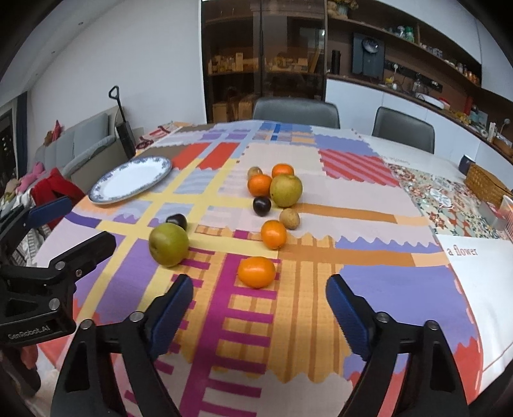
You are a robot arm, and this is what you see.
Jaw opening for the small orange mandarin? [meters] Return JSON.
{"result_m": 0.037}
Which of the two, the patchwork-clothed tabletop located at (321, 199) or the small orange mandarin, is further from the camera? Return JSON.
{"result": "patchwork-clothed tabletop"}
